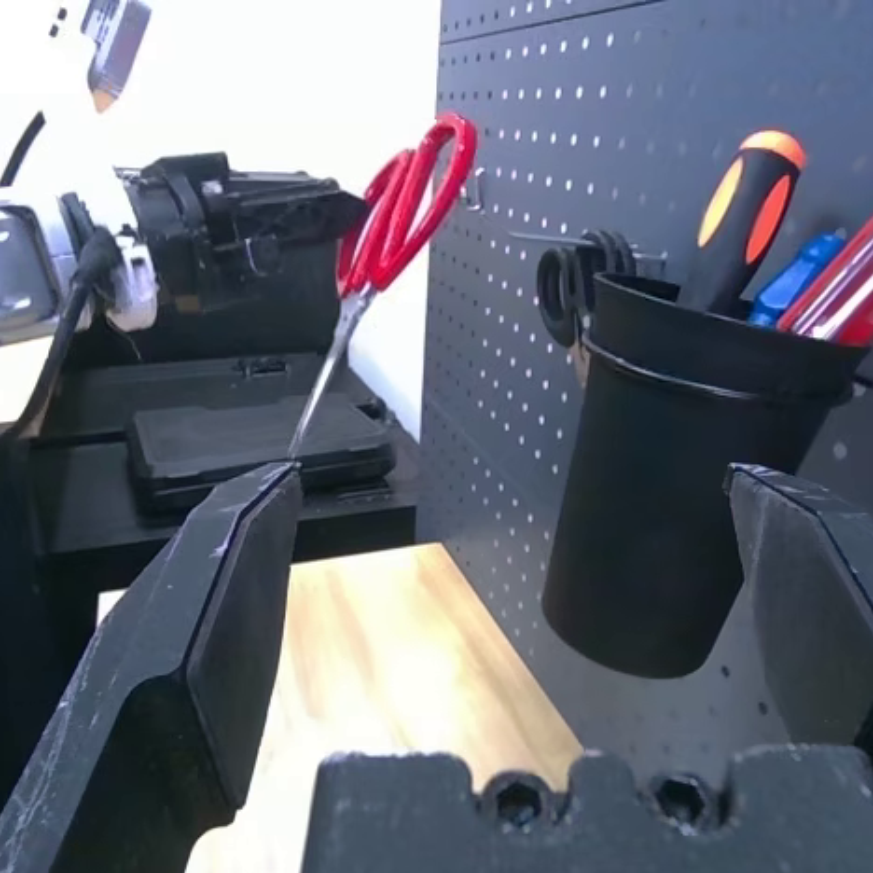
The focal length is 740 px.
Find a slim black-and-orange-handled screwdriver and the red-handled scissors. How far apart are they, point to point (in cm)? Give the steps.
Slim black-and-orange-handled screwdriver: at (741, 222), depth ≈ 24.4 cm
Red-handled scissors: at (377, 252), depth ≈ 33.6 cm
Offset in the image plane ≈ 13.0 cm
Depth offset = 33.6 - 24.4 = 9.2 cm
Distance = sqrt(offset in the image plane^2 + depth offset^2) = sqrt(13.0^2 + 9.2^2) = 15.9 cm
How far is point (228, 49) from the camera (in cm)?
121.7
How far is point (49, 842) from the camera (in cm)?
6.2
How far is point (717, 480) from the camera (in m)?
0.211
